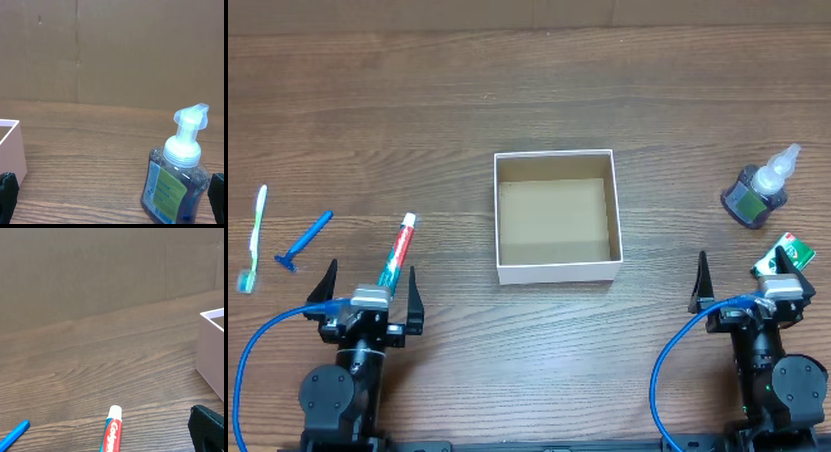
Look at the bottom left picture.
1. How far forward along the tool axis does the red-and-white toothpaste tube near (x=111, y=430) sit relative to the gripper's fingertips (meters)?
0.104 m
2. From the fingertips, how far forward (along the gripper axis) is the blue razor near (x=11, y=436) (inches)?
4.8 in
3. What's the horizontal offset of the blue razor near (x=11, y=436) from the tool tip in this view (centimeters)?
left 11.3 cm
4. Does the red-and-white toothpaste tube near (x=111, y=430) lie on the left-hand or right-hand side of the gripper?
right
